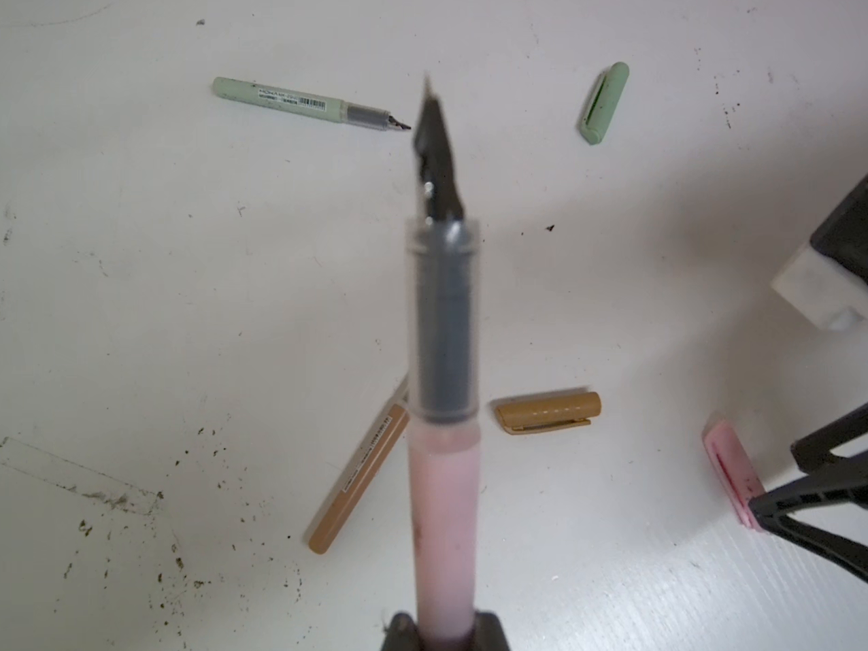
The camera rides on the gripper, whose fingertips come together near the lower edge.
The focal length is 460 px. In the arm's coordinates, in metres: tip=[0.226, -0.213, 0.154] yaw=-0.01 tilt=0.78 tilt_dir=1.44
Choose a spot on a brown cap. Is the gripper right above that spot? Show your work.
Brown cap: pixel (547, 413)
Spot straight below the gripper: (446, 637)
Gap right in the image: about 0.070 m
Gap up in the image: about 0.077 m
Image right, in the arm's axes = (cos(yaw), sin(yaw)) = (cos(-0.01), sin(-0.01)) = (1.000, -0.010)
Image up, in the arm's axes = (-sin(yaw), cos(yaw)) = (0.010, 1.000)
Move = gap right * image right + gap up * image up = 0.070 * (1.000, -0.010) + 0.077 * (0.010, 1.000) = (0.071, 0.076) m
Goal = tip + move = (0.226, -0.213) + (0.071, 0.076) = (0.297, -0.137) m
Distance to move = sqrt(0.071^2 + 0.076^2) = 0.104 m
Lined up (within 0.02 m)? 0.104 >= 0.02, so no
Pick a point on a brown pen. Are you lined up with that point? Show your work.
Brown pen: pixel (360, 482)
Spot straight below the gripper: (446, 637)
Gap right in the image: about -0.028 m
Gap up in the image: about 0.042 m
Image right, in the arm's axes = (cos(yaw), sin(yaw)) = (cos(-0.01), sin(-0.01)) = (1.000, -0.010)
Image up, in the arm's axes = (-sin(yaw), cos(yaw)) = (0.010, 1.000)
Move = gap right * image right + gap up * image up = -0.028 * (1.000, -0.010) + 0.042 * (0.010, 1.000) = (-0.028, 0.042) m
Goal = tip + move = (0.226, -0.213) + (-0.028, 0.042) = (0.198, -0.171) m
Distance to move = sqrt((-0.028)^2 + 0.042^2) = 0.050 m
Lined up (within 0.02 m)? 0.050 >= 0.02, so no
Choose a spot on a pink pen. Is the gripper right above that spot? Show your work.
Pink pen: pixel (442, 509)
Spot straight below the gripper: (446, 637)
Gap right in the image: about -0.003 m
Gap up in the image: about 0.023 m
Image right, in the arm's axes = (cos(yaw), sin(yaw)) = (cos(-0.01), sin(-0.01)) = (1.000, -0.010)
Image up, in the arm's axes = (-sin(yaw), cos(yaw)) = (0.010, 1.000)
Move = gap right * image right + gap up * image up = -0.003 * (1.000, -0.010) + 0.023 * (0.010, 1.000) = (-0.003, 0.023) m
Goal = tip + move = (0.226, -0.213) + (-0.003, 0.023) = (0.223, -0.190) m
Distance to move = sqrt((-0.003)^2 + 0.023^2) = 0.023 m
Lined up (within 0.02 m)? 0.023 >= 0.02, so no
